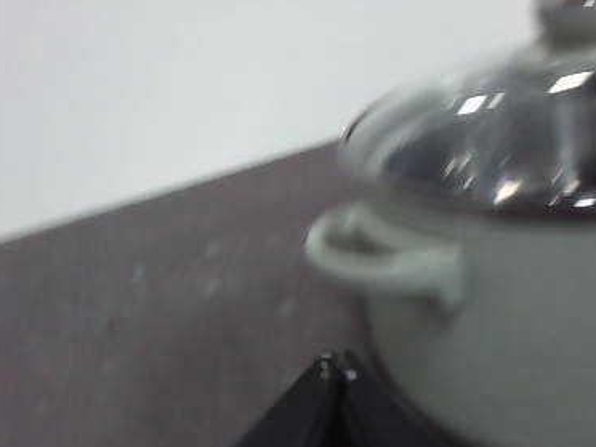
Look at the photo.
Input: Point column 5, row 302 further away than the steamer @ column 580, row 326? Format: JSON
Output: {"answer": true}
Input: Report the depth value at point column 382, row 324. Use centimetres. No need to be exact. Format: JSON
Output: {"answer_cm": 33}
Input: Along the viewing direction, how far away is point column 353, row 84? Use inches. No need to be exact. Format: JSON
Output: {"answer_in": 33}
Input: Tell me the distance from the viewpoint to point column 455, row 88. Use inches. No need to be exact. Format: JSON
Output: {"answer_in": 16}
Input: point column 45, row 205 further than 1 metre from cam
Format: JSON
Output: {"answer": false}
